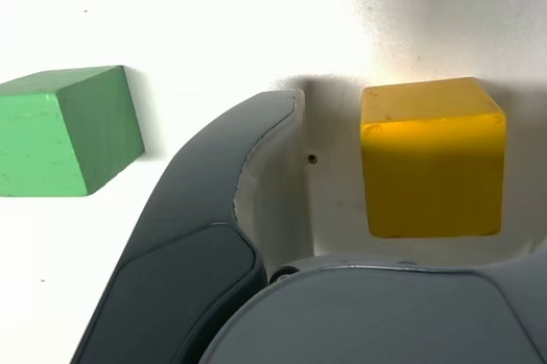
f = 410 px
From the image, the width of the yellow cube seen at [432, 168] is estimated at 4 centimeters.
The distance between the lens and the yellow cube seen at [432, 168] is 12 centimeters.
